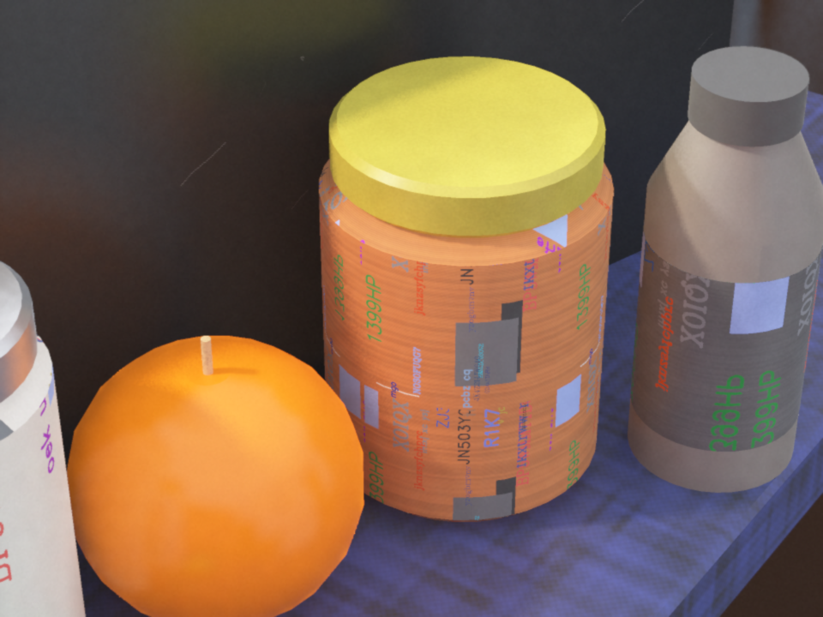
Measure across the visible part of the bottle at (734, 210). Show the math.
Actual size ≈ 12.7 cm
Edge pixels: (711, 491), (748, 46)
Size in pixels = √((748 − 711)² + (491 − 46)²) = 447 px
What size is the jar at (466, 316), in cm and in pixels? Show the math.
Actual size ≈ 12.7 cm
Edge pixels: (466, 56), (466, 521)
Size in pixels = 521 − 56 = 465 px
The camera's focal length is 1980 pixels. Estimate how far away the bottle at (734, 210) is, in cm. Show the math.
Distance from the camera = focal length × actual size / size in pixels = 1980 × 12.7 / 447 = 56.3 cm
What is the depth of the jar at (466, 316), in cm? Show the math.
Distance from the camera = focal length × actual size / size in pixels = 1980 × 12.7 / 465 = 54.1 cm
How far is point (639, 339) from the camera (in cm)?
55.3
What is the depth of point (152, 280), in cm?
53.4
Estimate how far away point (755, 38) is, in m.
2.122
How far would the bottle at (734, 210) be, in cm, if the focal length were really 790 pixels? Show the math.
Distance from the camera = focal length × actual size / size in pixels = 790 × 12.7 / 447 = 22.4 cm
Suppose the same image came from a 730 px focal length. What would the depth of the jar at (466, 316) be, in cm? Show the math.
Distance from the camera = focal length × actual size / size in pixels = 730 × 12.7 / 465 = 19.9 cm
